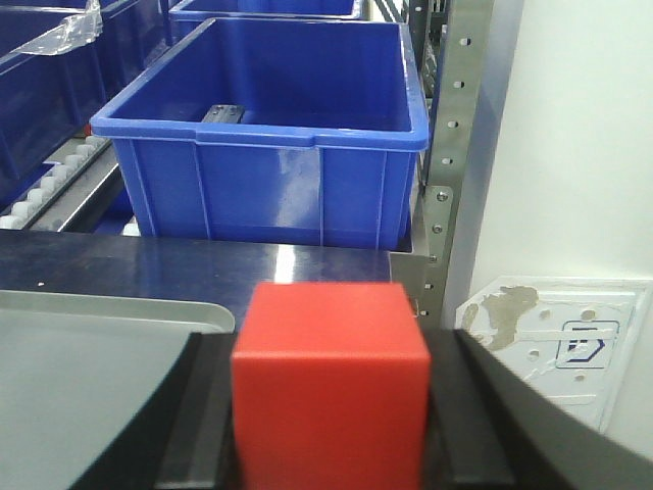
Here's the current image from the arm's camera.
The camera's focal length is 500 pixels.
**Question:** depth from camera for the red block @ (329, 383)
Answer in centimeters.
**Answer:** around 8.1 centimeters

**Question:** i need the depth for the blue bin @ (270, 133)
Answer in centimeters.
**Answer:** around 51.2 centimeters

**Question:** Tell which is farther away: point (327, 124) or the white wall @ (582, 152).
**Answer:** point (327, 124)

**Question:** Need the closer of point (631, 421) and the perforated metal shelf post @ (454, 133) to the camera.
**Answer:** the perforated metal shelf post @ (454, 133)

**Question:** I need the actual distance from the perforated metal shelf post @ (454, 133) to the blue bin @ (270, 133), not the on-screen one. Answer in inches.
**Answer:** around 10.2 inches

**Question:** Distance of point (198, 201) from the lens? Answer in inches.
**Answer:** around 22.5 inches

